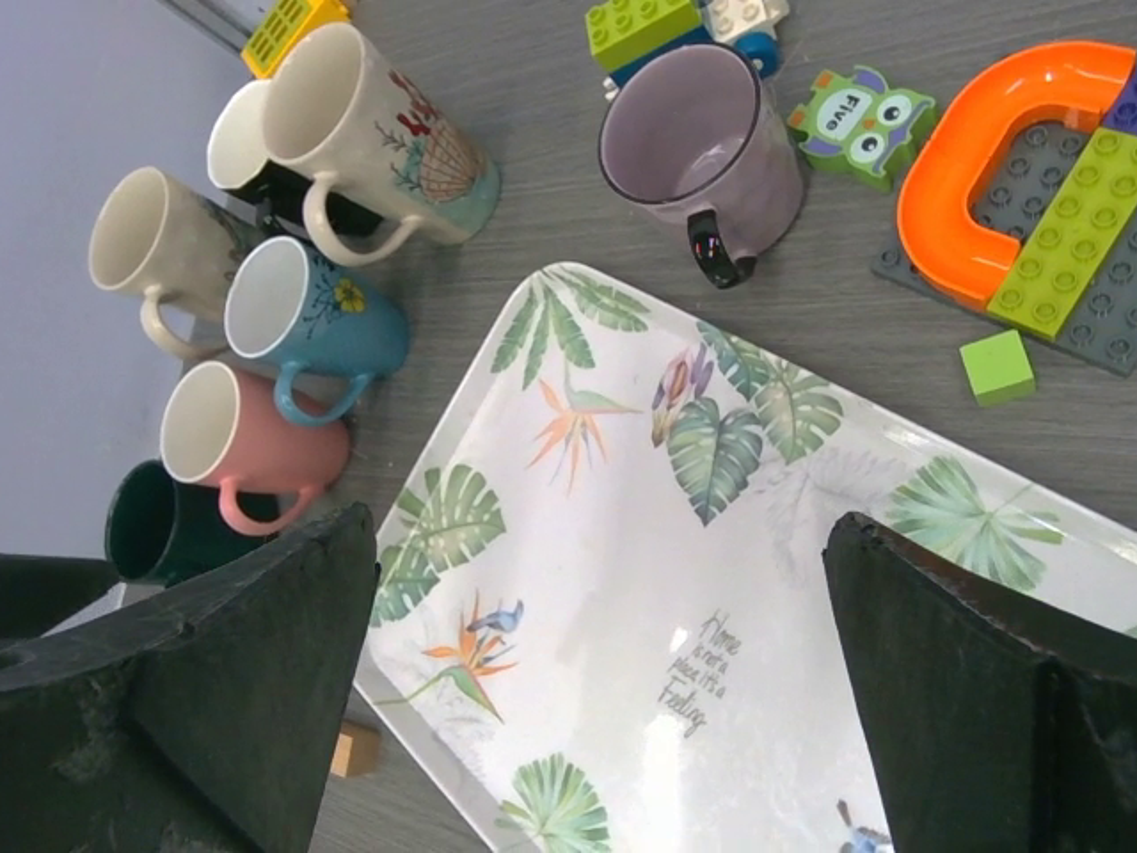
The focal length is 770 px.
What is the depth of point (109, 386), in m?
0.713
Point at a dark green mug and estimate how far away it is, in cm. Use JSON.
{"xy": [171, 541], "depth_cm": 51.3}
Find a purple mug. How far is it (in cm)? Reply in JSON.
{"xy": [693, 146], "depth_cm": 45.1}
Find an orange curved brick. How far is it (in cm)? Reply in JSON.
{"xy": [1059, 80], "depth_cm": 35.4}
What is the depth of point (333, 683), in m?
0.127
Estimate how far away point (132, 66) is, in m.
0.706
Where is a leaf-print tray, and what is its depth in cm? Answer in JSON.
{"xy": [599, 670], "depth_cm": 42.2}
